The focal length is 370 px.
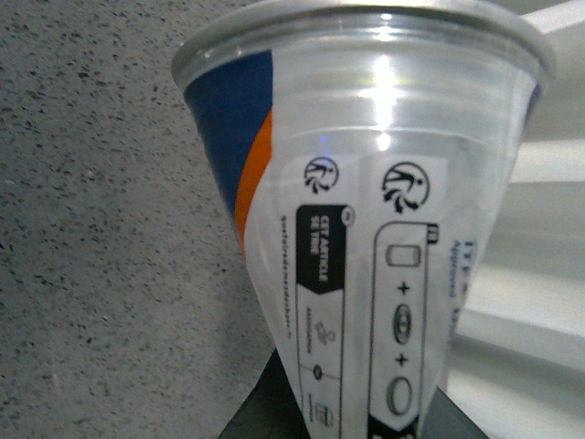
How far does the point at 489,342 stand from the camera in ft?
1.48

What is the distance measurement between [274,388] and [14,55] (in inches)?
6.76

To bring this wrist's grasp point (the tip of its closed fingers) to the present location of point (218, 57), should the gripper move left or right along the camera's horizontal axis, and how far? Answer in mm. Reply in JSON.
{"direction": "left", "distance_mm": 22}

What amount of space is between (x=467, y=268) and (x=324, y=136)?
0.03m

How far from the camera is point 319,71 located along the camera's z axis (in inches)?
2.39

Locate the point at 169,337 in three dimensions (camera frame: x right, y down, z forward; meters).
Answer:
(-0.069, 0.064, 0.203)

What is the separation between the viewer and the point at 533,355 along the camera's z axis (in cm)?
41.2

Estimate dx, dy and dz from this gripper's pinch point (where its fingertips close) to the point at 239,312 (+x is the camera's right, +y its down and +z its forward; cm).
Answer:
(-4.2, 3.5, 13.4)

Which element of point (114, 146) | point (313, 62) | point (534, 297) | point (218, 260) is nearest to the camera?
point (313, 62)

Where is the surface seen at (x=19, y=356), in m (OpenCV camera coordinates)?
(-0.119, 0.057, 0.156)

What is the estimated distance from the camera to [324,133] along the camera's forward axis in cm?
6.0

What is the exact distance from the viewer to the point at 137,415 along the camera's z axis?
0.632ft

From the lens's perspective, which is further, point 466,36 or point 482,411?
point 482,411

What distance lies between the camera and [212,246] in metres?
0.22

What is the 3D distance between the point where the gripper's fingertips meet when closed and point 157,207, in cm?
12.7

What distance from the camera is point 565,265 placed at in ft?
1.31

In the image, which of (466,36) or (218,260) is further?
(218,260)

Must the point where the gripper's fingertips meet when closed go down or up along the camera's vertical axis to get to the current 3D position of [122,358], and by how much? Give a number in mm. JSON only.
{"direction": "down", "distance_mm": 47}

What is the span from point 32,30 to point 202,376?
194mm

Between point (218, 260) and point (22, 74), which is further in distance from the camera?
point (218, 260)

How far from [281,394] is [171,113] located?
172mm

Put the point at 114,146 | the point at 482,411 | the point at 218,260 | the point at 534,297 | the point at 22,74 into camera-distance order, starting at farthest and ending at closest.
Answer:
the point at 482,411
the point at 534,297
the point at 218,260
the point at 114,146
the point at 22,74

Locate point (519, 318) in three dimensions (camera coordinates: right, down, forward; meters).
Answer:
(0.257, 0.107, 0.408)

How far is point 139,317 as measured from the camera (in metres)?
0.19

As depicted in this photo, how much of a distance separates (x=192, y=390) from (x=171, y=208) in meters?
0.11

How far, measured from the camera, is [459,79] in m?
0.06

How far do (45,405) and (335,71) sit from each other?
0.19m
